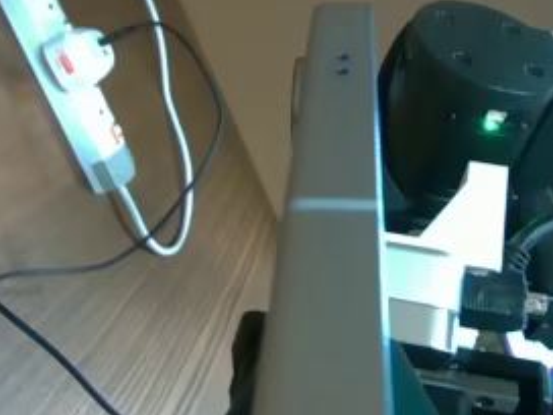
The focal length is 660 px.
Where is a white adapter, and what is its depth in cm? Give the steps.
Pixel: (68, 57)
Endpoints: (45, 97), (112, 63)
Apparent size = √((112 − 45)² + (97 − 63)²) = 75 px
Physical size ≈ 6.7 cm
Depth = focal length × physical size ÷ apparent size = 660 × 6.7 ÷ 75 = 59.0 cm
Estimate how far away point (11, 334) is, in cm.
46.3
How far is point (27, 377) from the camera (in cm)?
46.4
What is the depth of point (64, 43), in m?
0.573
